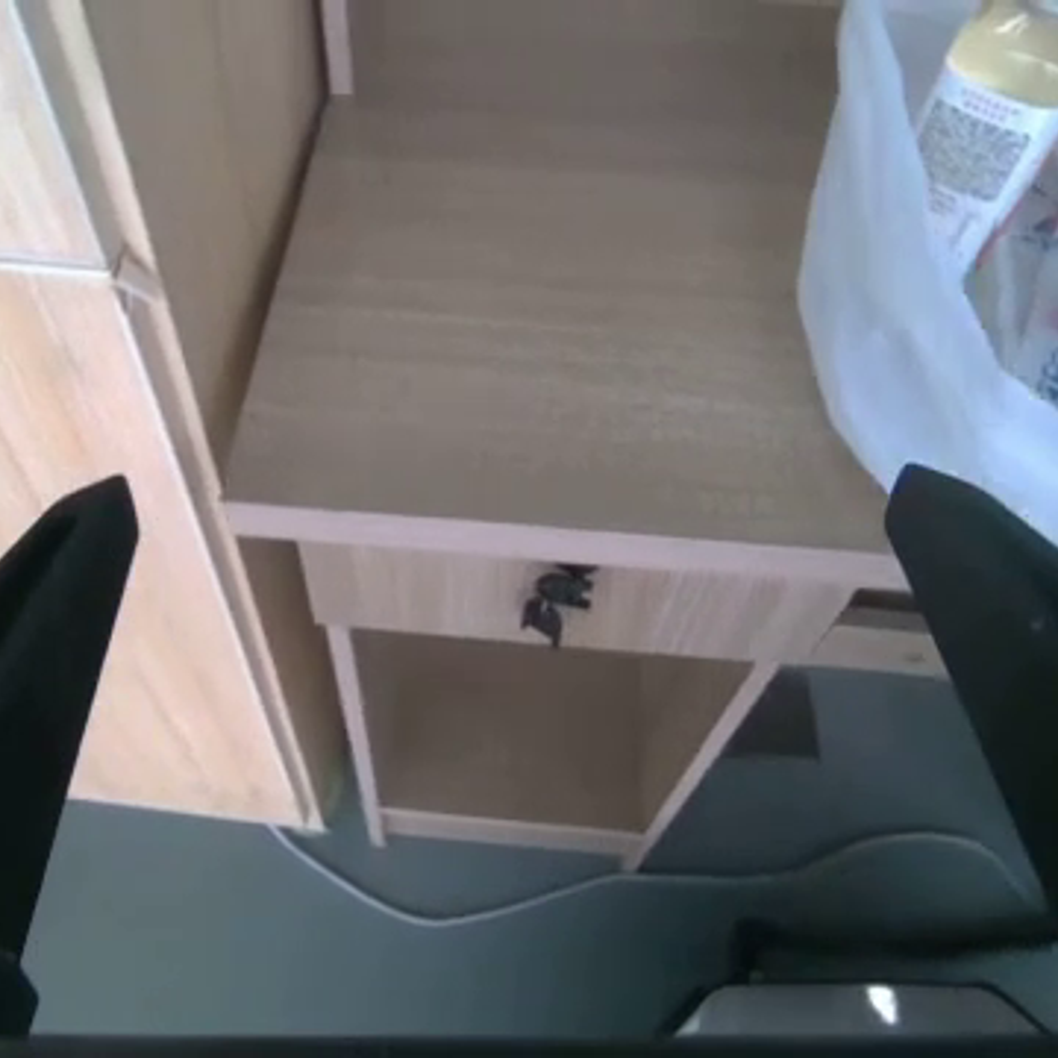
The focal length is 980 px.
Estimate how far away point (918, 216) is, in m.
0.411
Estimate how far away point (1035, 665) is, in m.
0.099
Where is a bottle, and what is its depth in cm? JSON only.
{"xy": [1027, 54], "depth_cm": 43.2}
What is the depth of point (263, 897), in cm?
107.6
